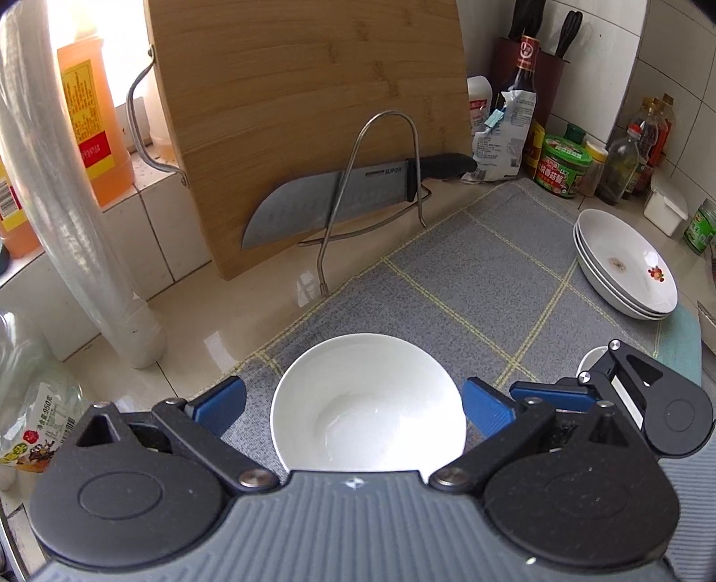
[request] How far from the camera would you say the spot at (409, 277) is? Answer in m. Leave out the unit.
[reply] 0.318
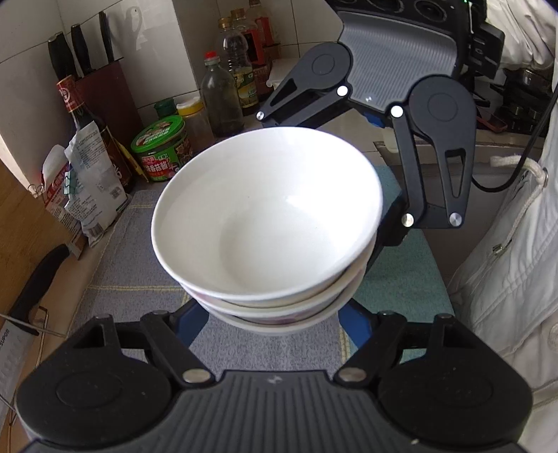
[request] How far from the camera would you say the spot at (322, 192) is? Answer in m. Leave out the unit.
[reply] 0.147
